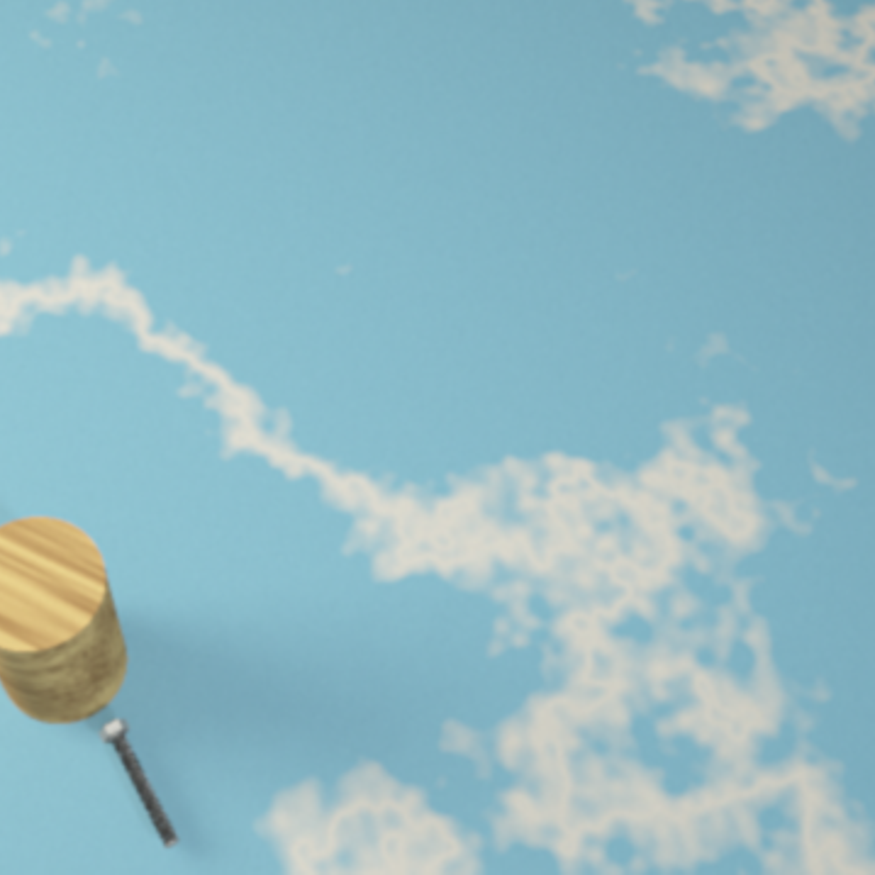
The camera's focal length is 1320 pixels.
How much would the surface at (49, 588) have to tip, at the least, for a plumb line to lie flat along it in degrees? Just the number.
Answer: 90
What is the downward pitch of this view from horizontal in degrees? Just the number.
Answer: 60
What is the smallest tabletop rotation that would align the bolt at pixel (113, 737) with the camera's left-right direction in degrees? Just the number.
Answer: 57
